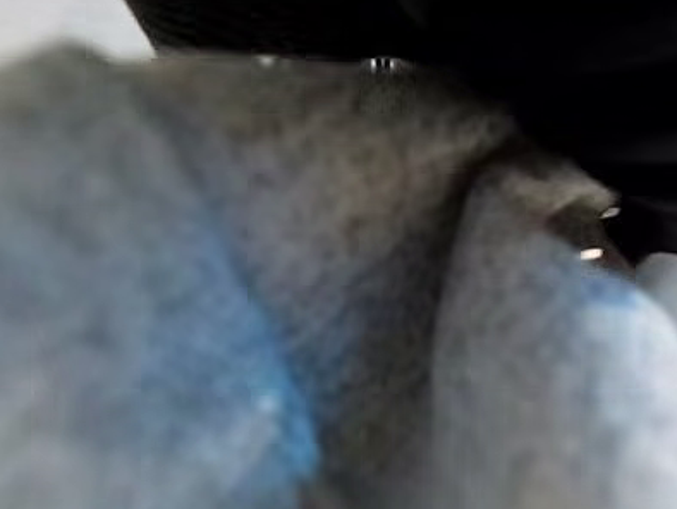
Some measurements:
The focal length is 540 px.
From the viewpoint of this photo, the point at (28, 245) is 7 cm away.
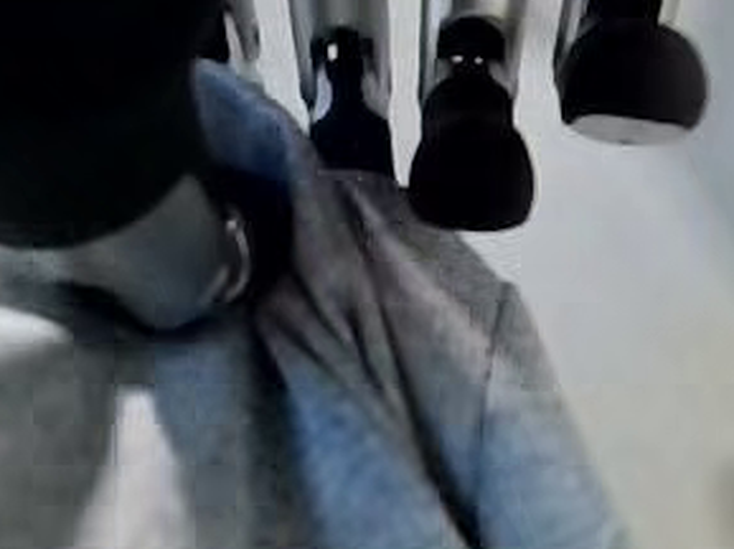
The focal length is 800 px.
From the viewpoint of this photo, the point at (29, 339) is 11 cm away.
